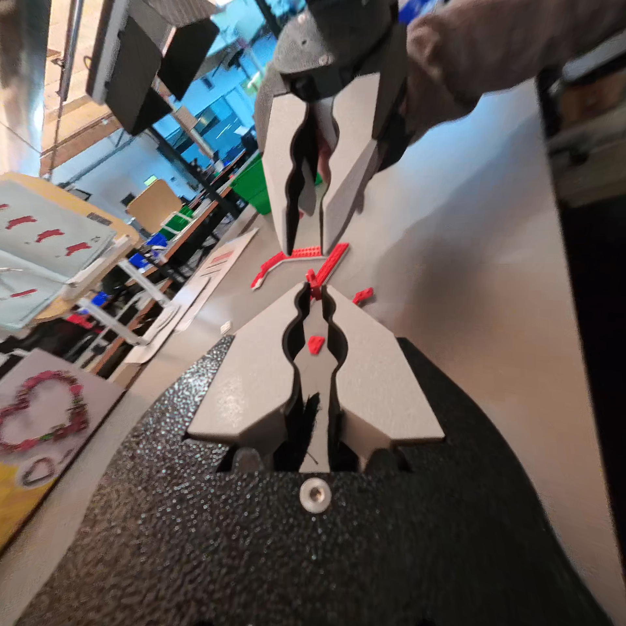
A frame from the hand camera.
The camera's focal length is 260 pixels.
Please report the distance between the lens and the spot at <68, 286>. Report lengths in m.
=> 0.42 m.
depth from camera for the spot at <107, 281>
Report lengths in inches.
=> 127 in.
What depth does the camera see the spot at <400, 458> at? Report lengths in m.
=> 0.06 m.
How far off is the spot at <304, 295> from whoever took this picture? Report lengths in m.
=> 0.12 m.
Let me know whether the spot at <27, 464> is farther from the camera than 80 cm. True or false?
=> False.
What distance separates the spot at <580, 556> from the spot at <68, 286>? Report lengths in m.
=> 0.59 m.
